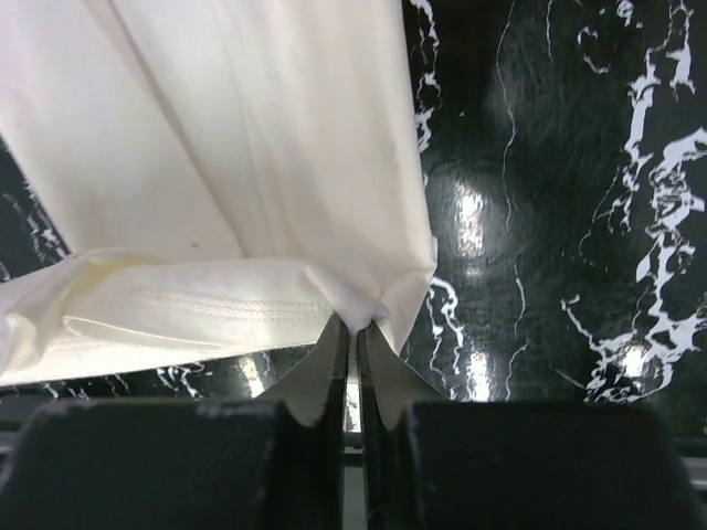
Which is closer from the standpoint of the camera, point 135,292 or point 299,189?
point 135,292

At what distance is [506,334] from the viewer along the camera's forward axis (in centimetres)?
28.2

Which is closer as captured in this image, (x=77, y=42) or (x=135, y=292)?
(x=135, y=292)

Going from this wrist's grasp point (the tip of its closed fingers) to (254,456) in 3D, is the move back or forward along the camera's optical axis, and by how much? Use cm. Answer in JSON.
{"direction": "back", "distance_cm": 11.0}

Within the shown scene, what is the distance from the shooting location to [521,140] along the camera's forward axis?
22.3cm

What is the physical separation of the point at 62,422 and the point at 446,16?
223mm

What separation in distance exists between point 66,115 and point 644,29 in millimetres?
313

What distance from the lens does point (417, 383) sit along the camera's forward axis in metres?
0.09

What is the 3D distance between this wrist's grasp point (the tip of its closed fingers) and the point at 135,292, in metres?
0.09

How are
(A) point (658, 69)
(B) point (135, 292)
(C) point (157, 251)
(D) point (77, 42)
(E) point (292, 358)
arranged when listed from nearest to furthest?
1. (B) point (135, 292)
2. (A) point (658, 69)
3. (D) point (77, 42)
4. (C) point (157, 251)
5. (E) point (292, 358)

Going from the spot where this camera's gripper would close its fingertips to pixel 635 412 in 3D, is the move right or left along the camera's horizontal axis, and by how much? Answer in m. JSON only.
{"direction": "right", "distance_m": 0.024}

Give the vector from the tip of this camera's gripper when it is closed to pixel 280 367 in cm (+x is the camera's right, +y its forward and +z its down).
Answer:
(-5.8, 18.4, 5.6)

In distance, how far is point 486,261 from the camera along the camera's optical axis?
260 millimetres

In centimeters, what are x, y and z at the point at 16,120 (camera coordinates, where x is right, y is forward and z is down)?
(-21.2, 26.5, -9.2)

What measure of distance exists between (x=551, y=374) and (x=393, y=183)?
0.17 metres

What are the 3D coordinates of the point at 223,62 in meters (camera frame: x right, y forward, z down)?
(-0.071, 0.229, -0.110)

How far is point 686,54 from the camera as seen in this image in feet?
0.63

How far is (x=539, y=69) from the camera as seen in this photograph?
206 mm

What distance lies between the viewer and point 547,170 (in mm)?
228

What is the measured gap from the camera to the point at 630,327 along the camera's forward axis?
26.4 cm

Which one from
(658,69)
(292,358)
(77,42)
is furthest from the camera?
(292,358)

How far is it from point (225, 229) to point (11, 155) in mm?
155

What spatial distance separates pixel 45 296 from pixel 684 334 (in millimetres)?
331

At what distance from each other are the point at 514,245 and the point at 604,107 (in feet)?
0.27

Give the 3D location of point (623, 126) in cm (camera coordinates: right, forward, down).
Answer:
(13.1, 21.1, -7.1)

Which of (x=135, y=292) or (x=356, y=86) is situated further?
(x=356, y=86)

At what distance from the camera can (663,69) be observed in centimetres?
19.7
